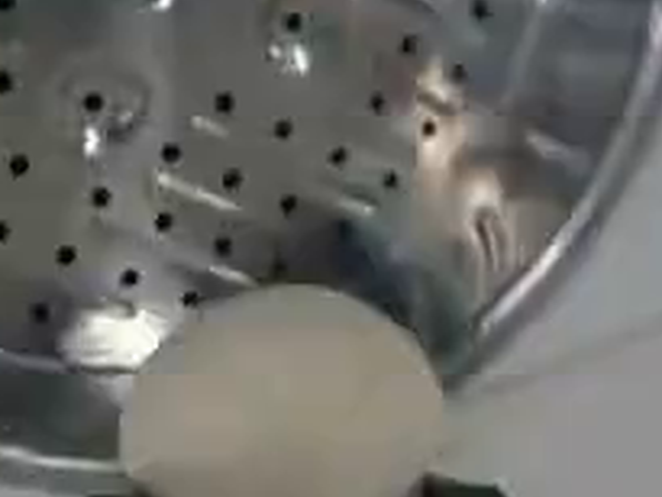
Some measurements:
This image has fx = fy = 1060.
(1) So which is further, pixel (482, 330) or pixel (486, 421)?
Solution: Pixel (486, 421)
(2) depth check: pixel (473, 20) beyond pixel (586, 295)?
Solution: No
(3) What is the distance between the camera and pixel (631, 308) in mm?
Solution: 663 mm
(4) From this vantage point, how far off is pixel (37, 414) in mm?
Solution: 312 mm
